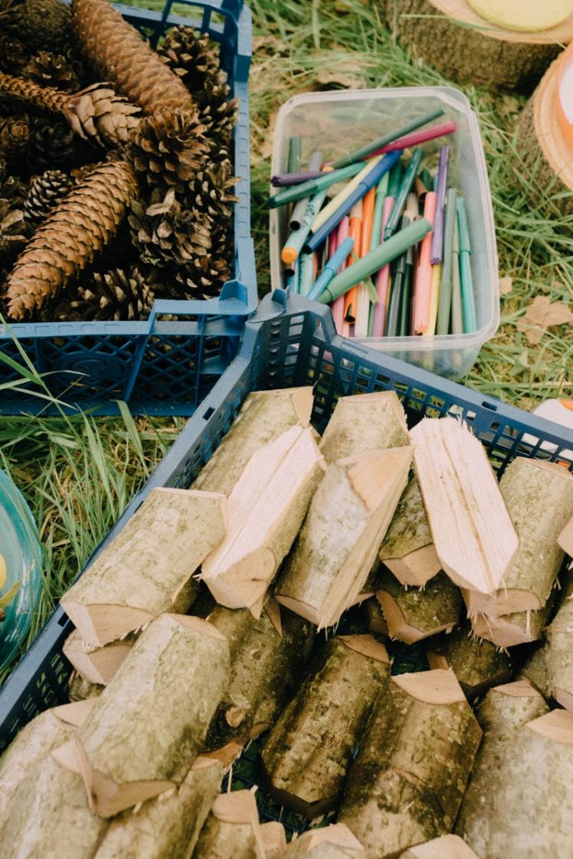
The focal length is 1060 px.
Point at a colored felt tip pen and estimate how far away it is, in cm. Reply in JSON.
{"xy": [387, 138], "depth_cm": 112.0}
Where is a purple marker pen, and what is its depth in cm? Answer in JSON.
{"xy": [440, 208], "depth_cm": 109.4}
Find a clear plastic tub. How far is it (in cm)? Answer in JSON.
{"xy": [466, 174], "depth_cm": 113.2}
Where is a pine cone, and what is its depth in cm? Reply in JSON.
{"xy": [69, 237], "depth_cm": 89.4}
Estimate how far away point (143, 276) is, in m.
0.936
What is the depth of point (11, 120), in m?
0.963
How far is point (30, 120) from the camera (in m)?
0.972
